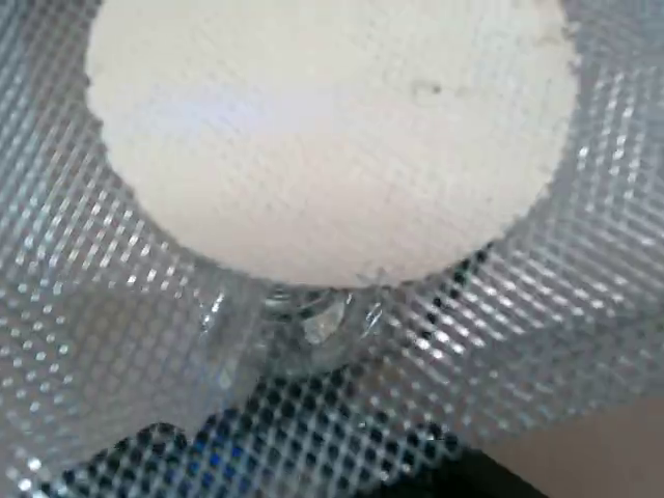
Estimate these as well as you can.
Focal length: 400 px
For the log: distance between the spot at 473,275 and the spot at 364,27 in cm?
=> Estimated: 5 cm.
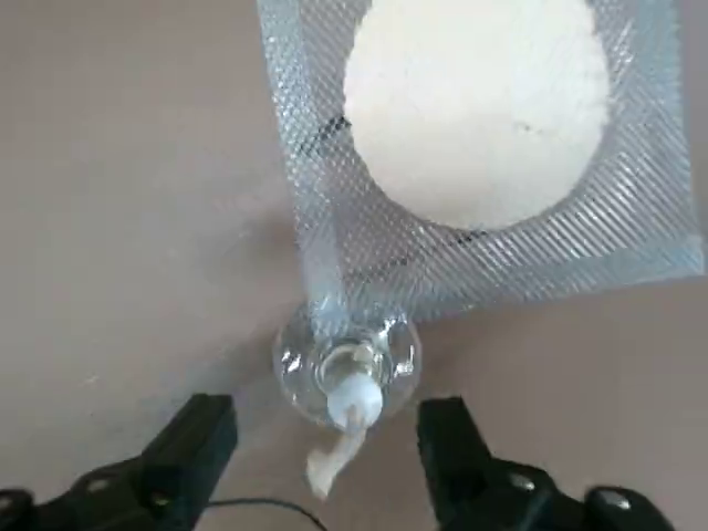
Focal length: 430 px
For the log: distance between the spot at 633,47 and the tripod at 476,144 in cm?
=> Estimated: 6 cm.
